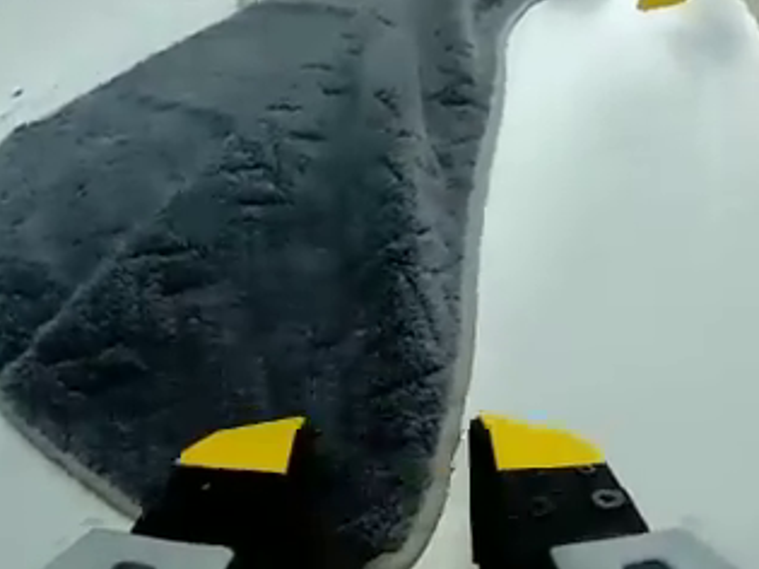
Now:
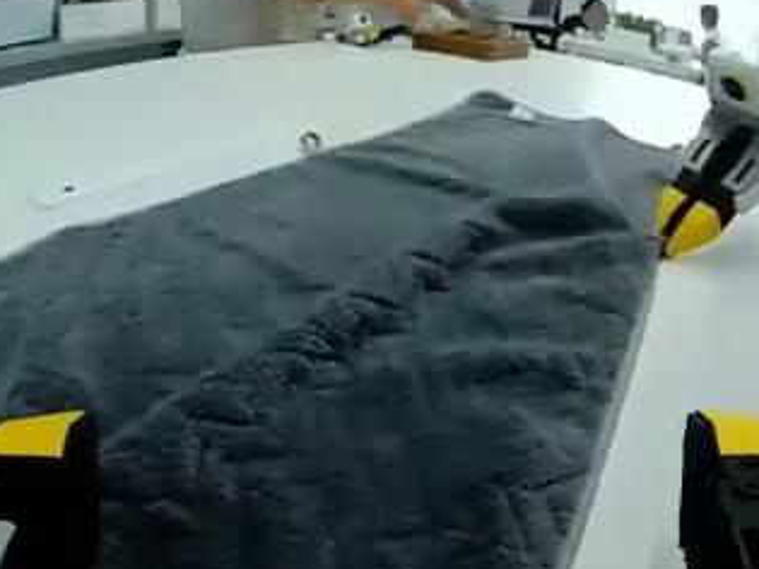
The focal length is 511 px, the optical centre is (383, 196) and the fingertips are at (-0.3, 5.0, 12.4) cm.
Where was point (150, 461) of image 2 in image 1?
[94, 311]
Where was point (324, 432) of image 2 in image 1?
[254, 254]
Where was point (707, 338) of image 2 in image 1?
[644, 140]
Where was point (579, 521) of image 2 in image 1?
[468, 308]
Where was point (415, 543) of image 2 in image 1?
[338, 350]
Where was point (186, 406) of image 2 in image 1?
[131, 256]
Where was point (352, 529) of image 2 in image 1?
[281, 343]
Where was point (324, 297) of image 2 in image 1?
[254, 127]
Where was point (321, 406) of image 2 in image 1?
[251, 227]
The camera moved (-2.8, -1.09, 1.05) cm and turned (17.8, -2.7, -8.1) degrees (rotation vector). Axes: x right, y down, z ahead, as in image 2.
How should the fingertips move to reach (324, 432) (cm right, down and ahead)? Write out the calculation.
In image 1: (254, 254)
Lens distortion: significant, but it mostly cancels in the depth
Without the rotation = (254, 254) rotated by (-17.8, 2.7, 8.1) degrees = (251, 405)
Parallax in x = 251 - 324 = -73 px
Pixels from centre = 251 - 383 = -132 px
Depth = (focal length × move right - pixels from centre × move ahead) / parallax = (511 × (-2.8) - (-132) × 1.05) / (-73) = (-1430.8 - (-138.6)) / (-73) = -1292.2 / (-73) = 17.7 cm
Right of the camera ≈ -2.2 cm
Down from the camera ≈ 8.9 cm
Offset = (right, down, depth) - fingertips = (-2.2, 8.9, 17.7) - (-0.3, 5.0, 12.4) = (-1.9, 3.9, 5.3) cm
Between the fingers? no
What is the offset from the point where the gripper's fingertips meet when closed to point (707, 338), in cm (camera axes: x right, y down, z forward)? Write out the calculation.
In image 1: (644, 140)
Lens distortion: too large to triangulate
Depth ≈ 24.8 cm
Right of the camera ≈ 19.0 cm
Down from the camera ≈ 8.4 cm
Offset = (right, down, depth) - fingertips = (19.0, 8.4, 24.8) - (-0.3, 5.0, 12.4) = (19.3, 3.4, 12.4) cm
Between the fingers? no
